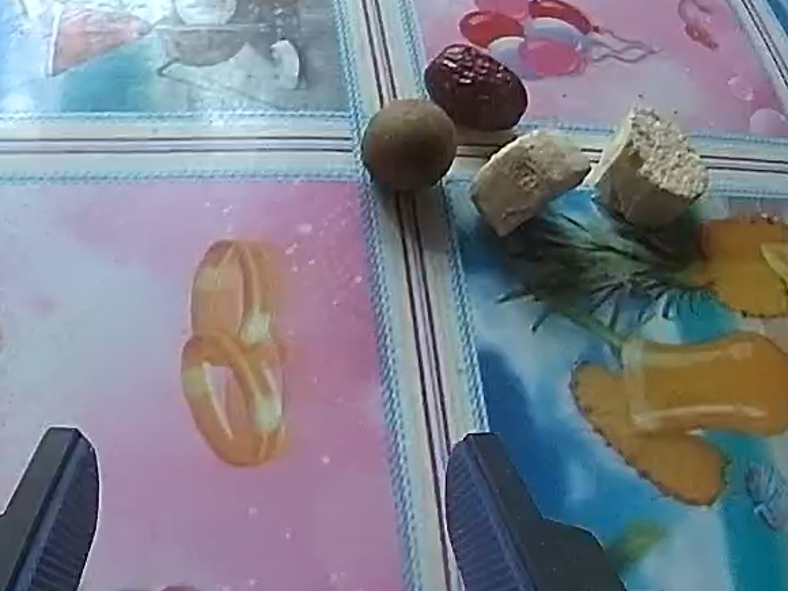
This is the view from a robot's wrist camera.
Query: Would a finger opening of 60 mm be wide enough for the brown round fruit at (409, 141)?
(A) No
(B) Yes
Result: B
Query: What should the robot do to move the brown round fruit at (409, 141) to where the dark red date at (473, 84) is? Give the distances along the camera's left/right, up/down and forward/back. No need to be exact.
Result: Right by 20 mm, then up by 17 mm, then forward by 15 mm.
